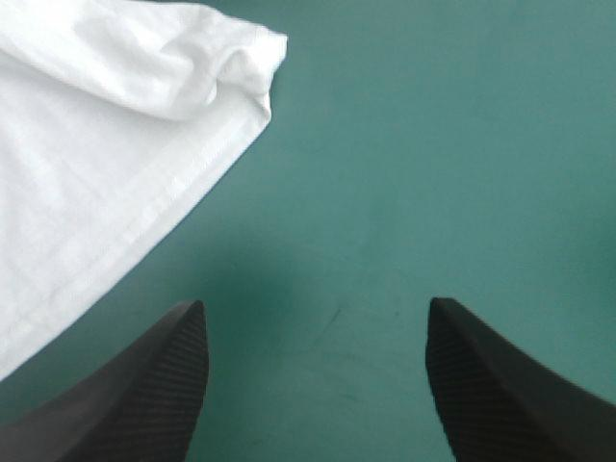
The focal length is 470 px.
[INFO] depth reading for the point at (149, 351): 9.2 cm.
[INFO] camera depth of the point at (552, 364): 30.4 cm.
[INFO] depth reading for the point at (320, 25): 30.1 cm.
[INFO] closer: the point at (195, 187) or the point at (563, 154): The point at (195, 187).
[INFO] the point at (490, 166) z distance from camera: 31.1 cm.
